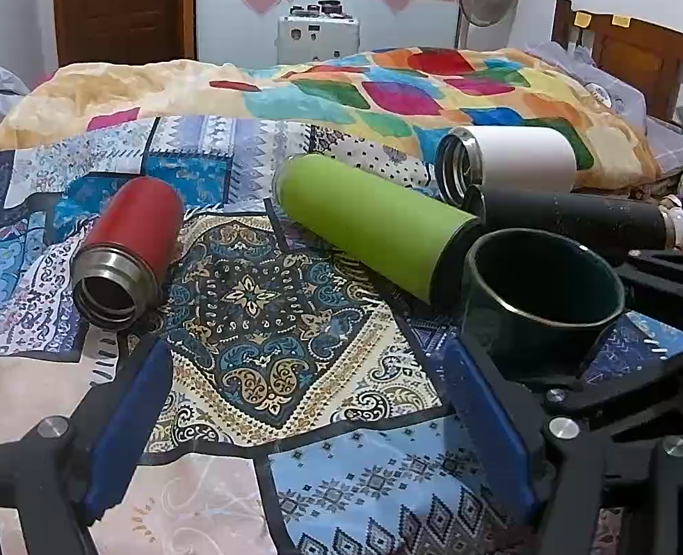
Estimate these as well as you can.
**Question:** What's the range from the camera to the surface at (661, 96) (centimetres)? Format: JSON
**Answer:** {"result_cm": 107.6}

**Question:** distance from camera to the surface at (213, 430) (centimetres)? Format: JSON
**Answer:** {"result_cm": 19.1}

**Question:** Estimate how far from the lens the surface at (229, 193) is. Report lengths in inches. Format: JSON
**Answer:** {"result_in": 20.9}

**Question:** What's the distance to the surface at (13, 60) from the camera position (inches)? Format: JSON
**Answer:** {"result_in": 60.5}

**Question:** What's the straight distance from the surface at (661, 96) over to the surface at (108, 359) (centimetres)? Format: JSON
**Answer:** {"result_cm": 165.3}

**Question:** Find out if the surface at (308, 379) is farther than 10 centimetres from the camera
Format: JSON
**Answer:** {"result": true}

